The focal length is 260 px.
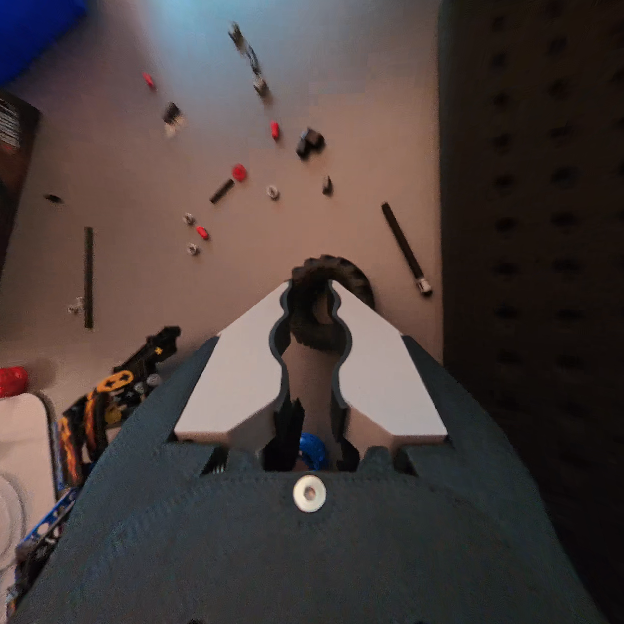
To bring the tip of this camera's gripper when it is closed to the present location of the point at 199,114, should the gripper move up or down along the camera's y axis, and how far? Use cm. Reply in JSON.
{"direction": "up", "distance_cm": 14.8}

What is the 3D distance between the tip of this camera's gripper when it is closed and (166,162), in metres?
0.183

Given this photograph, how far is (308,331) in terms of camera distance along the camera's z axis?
0.157m

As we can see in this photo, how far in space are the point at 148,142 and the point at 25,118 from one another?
0.536ft

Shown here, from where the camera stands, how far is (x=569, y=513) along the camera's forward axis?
0.113 m

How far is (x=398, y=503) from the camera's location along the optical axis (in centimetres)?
4.8

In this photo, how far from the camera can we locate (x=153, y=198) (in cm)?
22.7

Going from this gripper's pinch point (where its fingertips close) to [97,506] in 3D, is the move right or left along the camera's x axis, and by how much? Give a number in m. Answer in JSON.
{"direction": "left", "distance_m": 0.042}

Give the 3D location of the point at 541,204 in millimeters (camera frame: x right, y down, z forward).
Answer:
(108, -51, 124)

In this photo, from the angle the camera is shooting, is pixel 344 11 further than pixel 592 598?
Yes

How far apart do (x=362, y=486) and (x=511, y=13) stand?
0.727ft

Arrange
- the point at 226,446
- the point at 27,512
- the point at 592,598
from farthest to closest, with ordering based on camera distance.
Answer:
the point at 27,512 → the point at 592,598 → the point at 226,446

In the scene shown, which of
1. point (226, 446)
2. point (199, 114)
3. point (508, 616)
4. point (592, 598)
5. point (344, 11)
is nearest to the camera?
point (508, 616)

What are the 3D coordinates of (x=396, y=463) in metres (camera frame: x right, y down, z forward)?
(0.020, 0.037, 0.063)

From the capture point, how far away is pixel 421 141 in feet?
0.530

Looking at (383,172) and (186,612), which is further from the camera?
(383,172)

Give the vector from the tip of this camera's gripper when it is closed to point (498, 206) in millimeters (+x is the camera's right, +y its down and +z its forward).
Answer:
(92, -37, -22)

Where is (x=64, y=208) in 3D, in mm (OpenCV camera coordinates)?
(-248, -103, 262)

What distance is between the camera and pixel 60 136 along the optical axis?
270mm

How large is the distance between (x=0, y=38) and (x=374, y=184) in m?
0.412

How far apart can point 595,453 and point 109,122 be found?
16.49 inches

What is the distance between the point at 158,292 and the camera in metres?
0.220

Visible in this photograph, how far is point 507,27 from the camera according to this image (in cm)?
13.3

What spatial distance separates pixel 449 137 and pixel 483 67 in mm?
33

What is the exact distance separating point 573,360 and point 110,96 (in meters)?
0.405

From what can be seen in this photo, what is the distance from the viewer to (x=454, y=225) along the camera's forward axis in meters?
0.141
